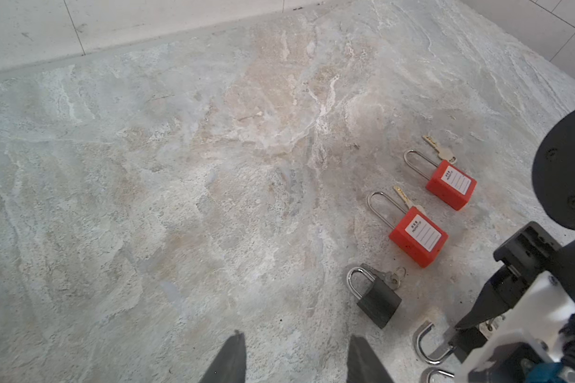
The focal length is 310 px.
### Seen through the front of a slide of this image, which side holds the key @ column 444, row 153, right or left?
right

### Which side of centre would the key @ column 444, row 153 appear on in a copy of this photo wrongly mirrored left-to-right once, right or left?
left

